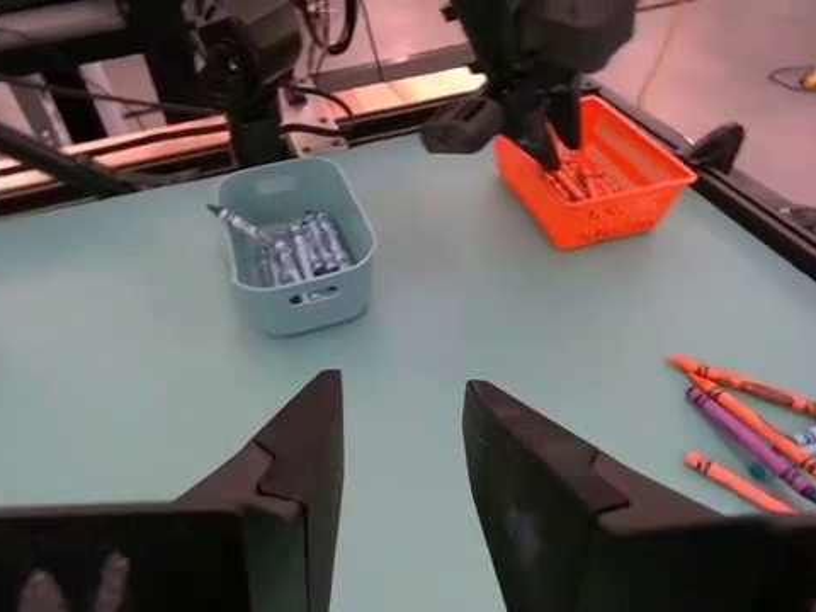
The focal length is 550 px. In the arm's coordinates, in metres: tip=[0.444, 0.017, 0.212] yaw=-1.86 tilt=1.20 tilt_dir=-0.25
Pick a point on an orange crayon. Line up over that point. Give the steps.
Orange crayon: at (789, 449)
Spot straight below the gripper: below the picture
Gap right in the picture: about 0.209 m
Gap up in the picture: about 0.105 m
Picture right, in the arm's axes = (cos(yaw), sin(yaw)) = (cos(-1.86), sin(-1.86)) = (-0.285, -0.958)
Picture up, in the arm's axes = (-sin(yaw), cos(yaw)) = (0.958, -0.285)
Move = gap right * picture right + gap up * picture up = 0.209 * (-0.285, -0.958) + 0.105 * (0.958, -0.285) = (0.041, -0.230) m
Goal = tip + move = (0.444, 0.017) + (0.041, -0.230) = (0.485, -0.213) m
Length of the move = sqrt(0.041^2 + (-0.230)^2) = 0.234 m
Lined up before moving (within 0.02 m)? 0.234 >= 0.02, so no
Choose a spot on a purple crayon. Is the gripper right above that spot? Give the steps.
Purple crayon: at (752, 442)
Spot straight below the gripper: below the picture
Gap right in the picture: about 0.195 m
Gap up in the picture: about 0.113 m
Picture right, in the arm's axes = (cos(yaw), sin(yaw)) = (cos(-1.86), sin(-1.86)) = (-0.285, -0.958)
Picture up, in the arm's axes = (-sin(yaw), cos(yaw)) = (0.958, -0.285)
Move = gap right * picture right + gap up * picture up = 0.195 * (-0.285, -0.958) + 0.113 * (0.958, -0.285) = (0.053, -0.219) m
Goal = tip + move = (0.444, 0.017) + (0.053, -0.219) = (0.497, -0.202) m
Length of the move = sqrt(0.053^2 + (-0.219)^2) = 0.225 m
Lined up (within 0.02 m)? 0.225 >= 0.02, so no
